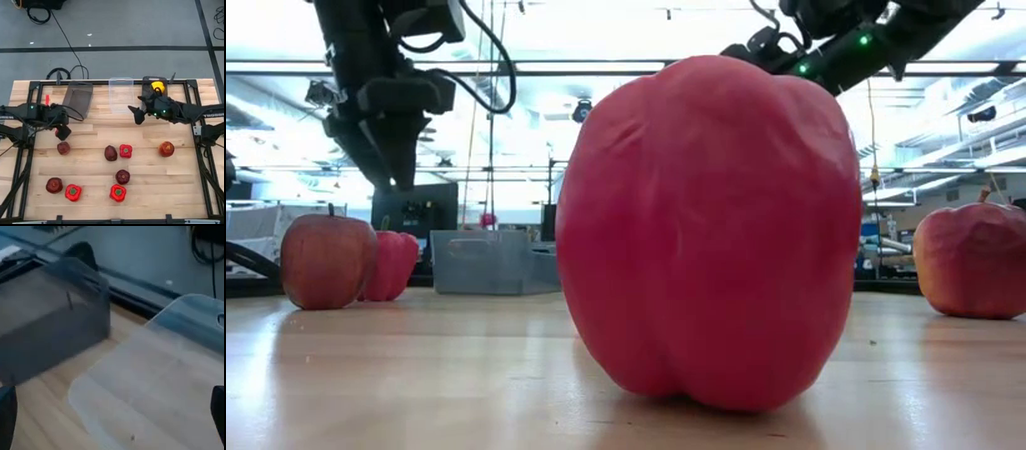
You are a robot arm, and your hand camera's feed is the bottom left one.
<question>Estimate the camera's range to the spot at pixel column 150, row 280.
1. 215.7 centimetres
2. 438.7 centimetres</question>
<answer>1. 215.7 centimetres</answer>
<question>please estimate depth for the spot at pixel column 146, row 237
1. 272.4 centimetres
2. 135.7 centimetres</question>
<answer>1. 272.4 centimetres</answer>
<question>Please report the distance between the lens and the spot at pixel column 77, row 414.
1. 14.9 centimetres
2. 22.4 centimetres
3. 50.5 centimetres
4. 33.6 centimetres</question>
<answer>4. 33.6 centimetres</answer>
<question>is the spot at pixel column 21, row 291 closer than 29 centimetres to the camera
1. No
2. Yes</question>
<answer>1. No</answer>
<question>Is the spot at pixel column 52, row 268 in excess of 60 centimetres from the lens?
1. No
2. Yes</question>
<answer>1. No</answer>
